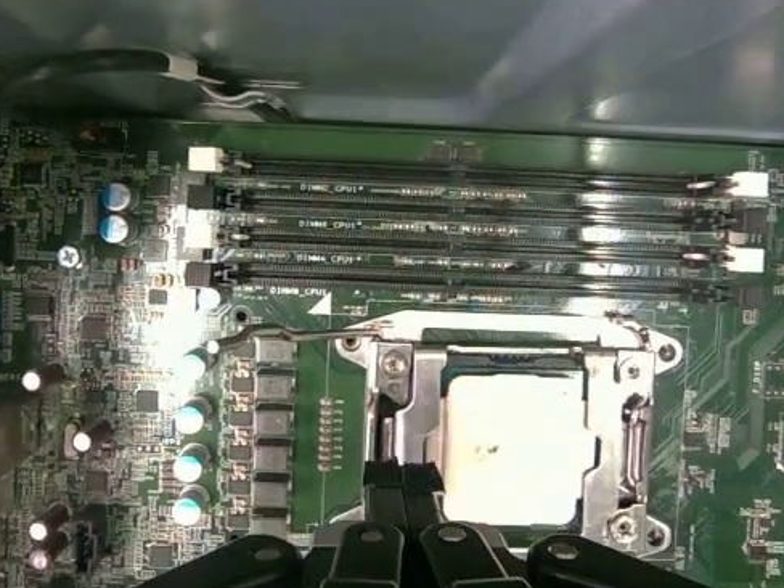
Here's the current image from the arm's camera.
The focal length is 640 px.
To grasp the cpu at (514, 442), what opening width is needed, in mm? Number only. 45
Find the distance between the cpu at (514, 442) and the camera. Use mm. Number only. 182
